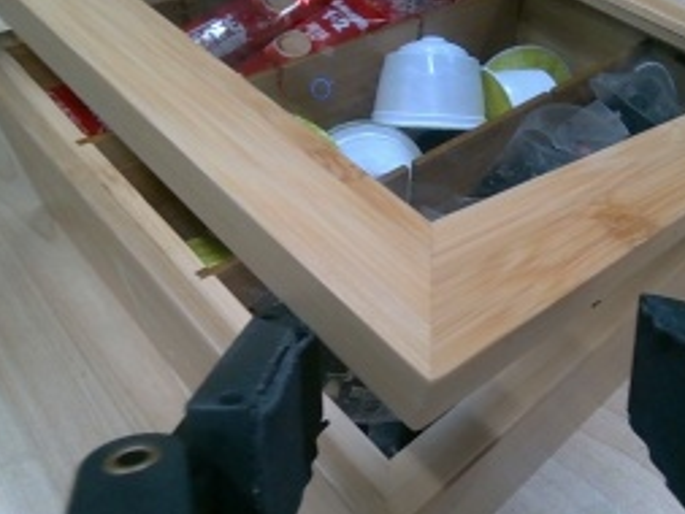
If I put my fingers on the left side of the white cup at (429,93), from the camera's view, are they between the white cup and the red sachet at (261,12)? Yes
If x increases rightward in the image, is the image x of the white cup minus the image x of the red sachet at (261,12) negative or positive? Positive
